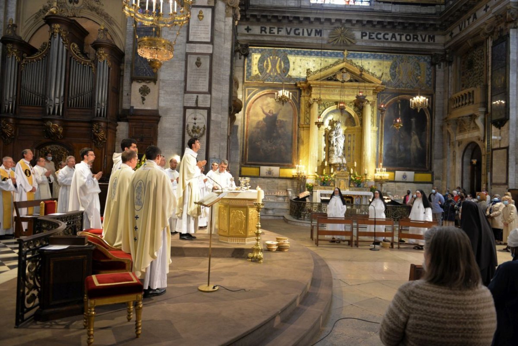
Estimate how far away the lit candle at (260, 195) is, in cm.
607.8
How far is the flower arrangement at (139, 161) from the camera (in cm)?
754.1
